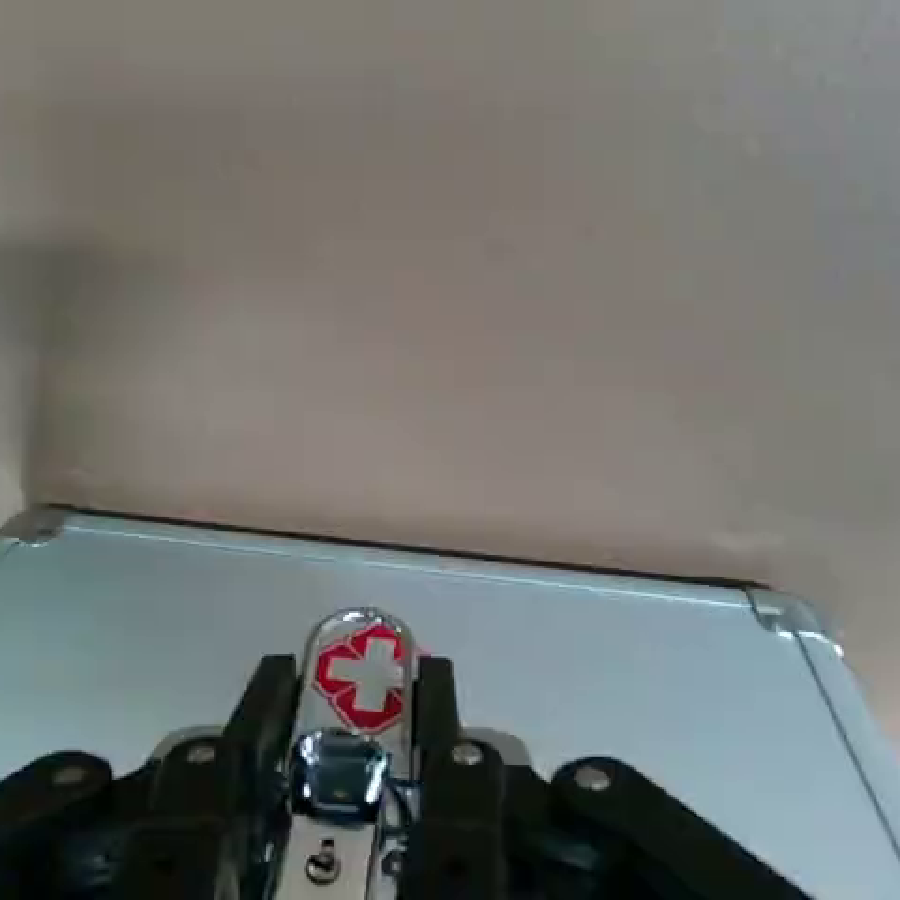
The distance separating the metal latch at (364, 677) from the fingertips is 0.3in.
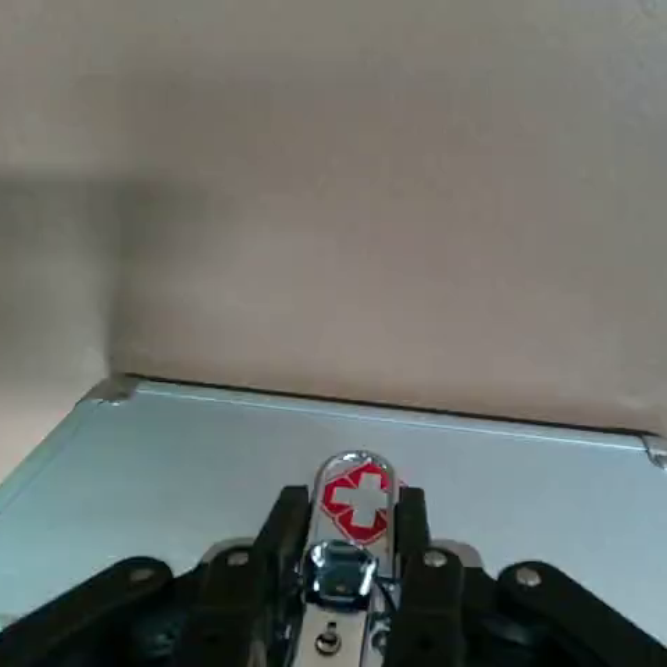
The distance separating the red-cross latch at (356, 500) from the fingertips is 0.4in.
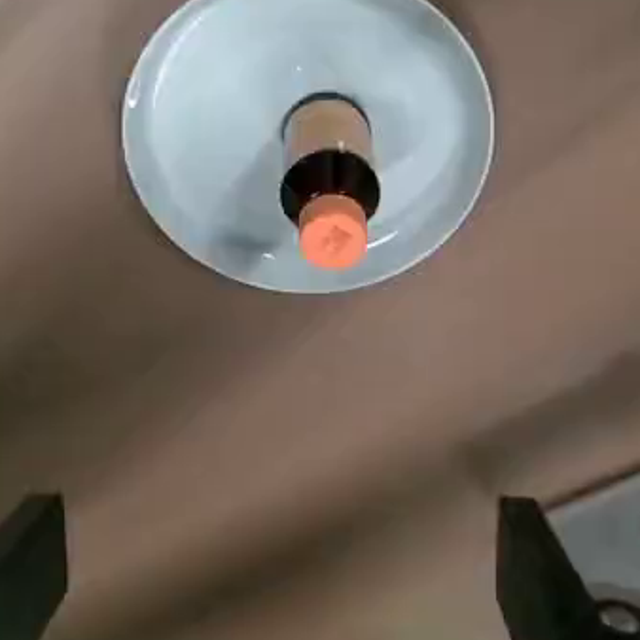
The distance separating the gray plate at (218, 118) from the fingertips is 9.9in.
